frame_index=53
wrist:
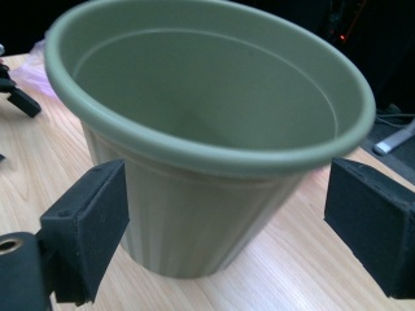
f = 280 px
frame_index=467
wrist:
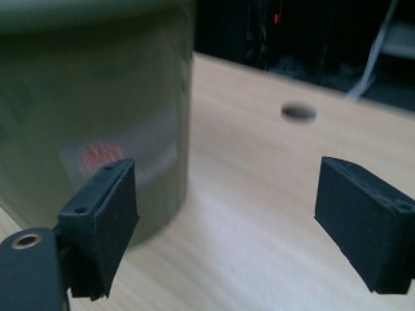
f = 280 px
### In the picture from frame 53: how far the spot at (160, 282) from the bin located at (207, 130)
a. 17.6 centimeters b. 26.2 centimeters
a.

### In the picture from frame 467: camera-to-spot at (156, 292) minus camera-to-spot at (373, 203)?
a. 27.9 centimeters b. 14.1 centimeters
b.

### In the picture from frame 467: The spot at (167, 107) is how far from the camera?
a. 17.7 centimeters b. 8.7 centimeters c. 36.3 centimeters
a.

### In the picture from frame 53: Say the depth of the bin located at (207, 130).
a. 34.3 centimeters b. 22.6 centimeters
a.

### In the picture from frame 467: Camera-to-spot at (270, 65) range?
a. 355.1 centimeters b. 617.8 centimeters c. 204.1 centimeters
c.

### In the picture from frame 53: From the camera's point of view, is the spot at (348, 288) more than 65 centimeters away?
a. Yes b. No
b.

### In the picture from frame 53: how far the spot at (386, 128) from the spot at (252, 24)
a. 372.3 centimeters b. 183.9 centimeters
b.

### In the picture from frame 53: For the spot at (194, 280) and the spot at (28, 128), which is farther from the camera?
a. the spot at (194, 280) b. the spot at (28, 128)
b.

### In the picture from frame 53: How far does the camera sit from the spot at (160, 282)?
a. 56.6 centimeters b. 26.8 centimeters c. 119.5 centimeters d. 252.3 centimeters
b.

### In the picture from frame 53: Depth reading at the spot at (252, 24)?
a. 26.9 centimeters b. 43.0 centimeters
a.

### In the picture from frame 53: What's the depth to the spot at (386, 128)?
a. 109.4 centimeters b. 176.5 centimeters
b.

